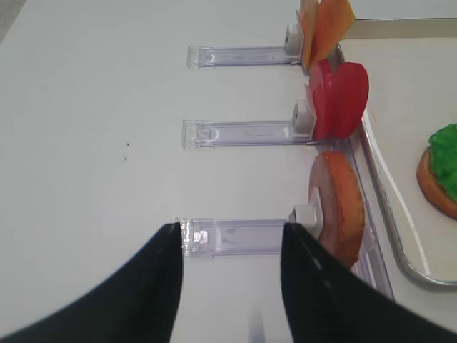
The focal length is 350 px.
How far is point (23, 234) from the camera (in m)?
0.337
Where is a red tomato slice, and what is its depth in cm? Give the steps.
Pixel: (351, 86)
Edge pixels: (347, 136), (352, 63)
Apparent size = sqrt((352 - 347)**2 + (136 - 63)**2) = 73 px
True size ~ 7.3 cm
Distance from the camera = focal length * true size / apparent size = 350 * 7.3 / 73 = 35.0 cm
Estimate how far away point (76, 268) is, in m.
0.317
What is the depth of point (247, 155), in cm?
38.7
